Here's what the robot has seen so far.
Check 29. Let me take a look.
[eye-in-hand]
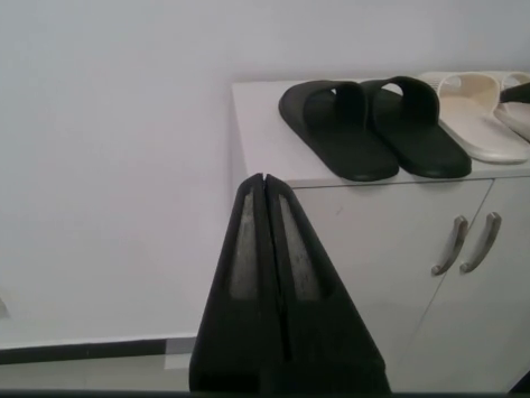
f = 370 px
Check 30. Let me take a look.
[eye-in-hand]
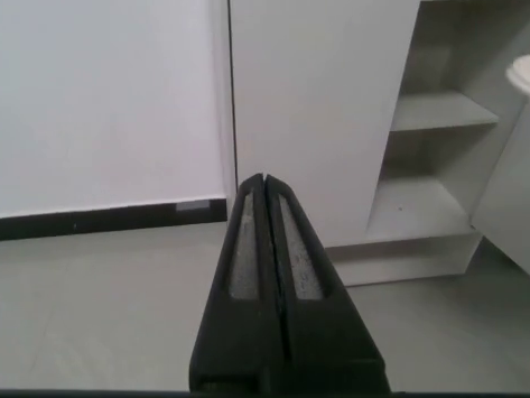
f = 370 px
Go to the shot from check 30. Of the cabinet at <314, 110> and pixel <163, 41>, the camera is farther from pixel <163, 41>.
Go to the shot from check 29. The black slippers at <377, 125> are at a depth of 12.0 inches.
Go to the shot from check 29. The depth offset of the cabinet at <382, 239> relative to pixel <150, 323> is -13.1 inches.
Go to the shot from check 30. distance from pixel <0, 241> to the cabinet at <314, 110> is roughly 23.6 inches
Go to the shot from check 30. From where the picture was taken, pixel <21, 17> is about 17.8 inches away.
